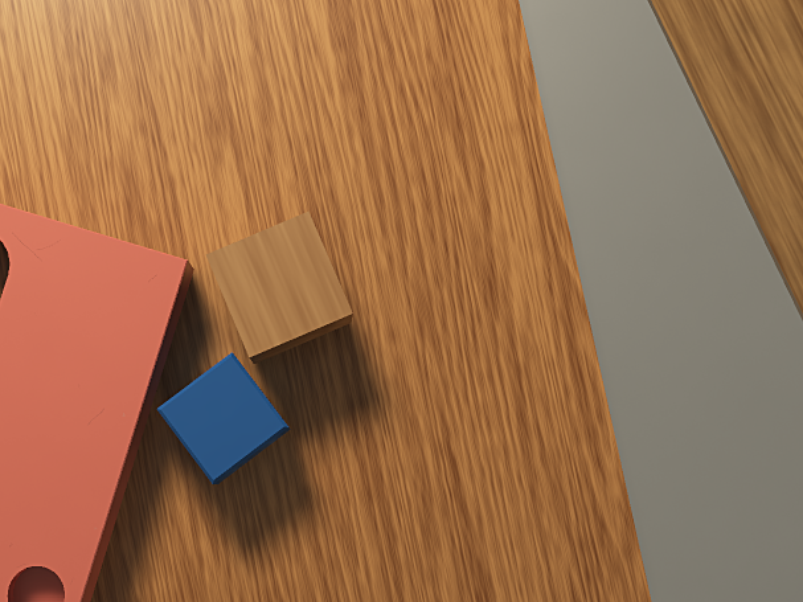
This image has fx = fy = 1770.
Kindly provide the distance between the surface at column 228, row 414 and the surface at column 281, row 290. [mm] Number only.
53
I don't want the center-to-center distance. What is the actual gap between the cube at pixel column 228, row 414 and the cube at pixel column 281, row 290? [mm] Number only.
4
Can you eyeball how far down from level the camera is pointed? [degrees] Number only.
84
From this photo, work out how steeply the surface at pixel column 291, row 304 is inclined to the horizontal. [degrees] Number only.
0
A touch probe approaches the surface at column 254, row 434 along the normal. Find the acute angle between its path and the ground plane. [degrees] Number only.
90
